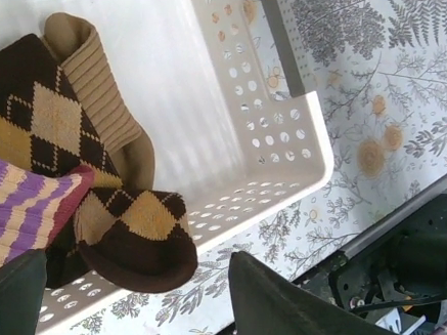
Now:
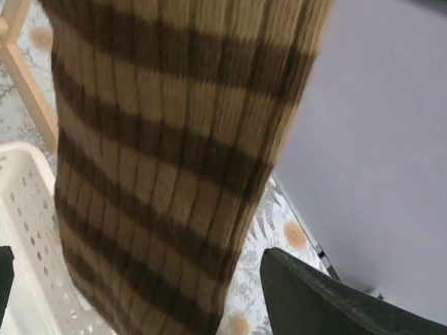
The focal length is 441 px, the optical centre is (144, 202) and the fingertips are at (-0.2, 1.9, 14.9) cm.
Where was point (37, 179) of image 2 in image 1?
out of view
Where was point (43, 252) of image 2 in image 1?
[229, 31]
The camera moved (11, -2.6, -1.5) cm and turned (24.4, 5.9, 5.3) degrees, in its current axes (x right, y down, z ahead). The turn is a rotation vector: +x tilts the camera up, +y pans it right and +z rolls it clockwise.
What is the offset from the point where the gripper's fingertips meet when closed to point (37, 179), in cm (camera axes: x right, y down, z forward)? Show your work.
Same point in image 1: out of view, so can't triangulate
Estimated depth ≈ 35.6 cm
Right of the camera = (x − centre x) × depth / focal length = (37 − 144) × 35.6 / 441 = -8.6 cm
Down from the camera = (y − centre y) × depth / focal length = (179 − 202) × 35.6 / 441 = -1.9 cm
From the fingertips = (right, down, depth) − fingertips = (-8.6, -1.9, 35.6) − (-0.2, 1.9, 14.9) = (-8.4, -3.8, 20.7) cm
Is that point where the fingertips would close? no
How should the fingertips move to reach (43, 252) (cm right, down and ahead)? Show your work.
Same point in image 1: (229, 31)
Lens distortion: small
With the camera's turn undone = (229, 31) rotated by (-24.4, -5.9, -5.3) degrees = (171, 223)
Parallax in x = 171 − 43 = 128 px
Pixels from centre = 171 − 144 = 27 px
Depth = (focal length × move right − pixels from centre × move ahead) / parallax = (441 × 11 − 27 × (-1.5)) / 128 = (4851 − (-40.5)) / 128 = 4891.5 / 128 = 38.2 cm
Right of the camera = (x − centre x) × depth / focal length = (43 − 144) × 38.2 / 441 = -8.7 cm
Down from the camera = (y − centre y) × depth / focal length = (252 − 202) × 38.2 / 441 = 4.3 cm
From the fingertips = (right, down, depth) − fingertips = (-8.7, 4.3, 38.2) − (-0.2, 1.9, 14.9) = (-8.5, 2.4, 23.3) cm
Is that point where the fingertips would close? no
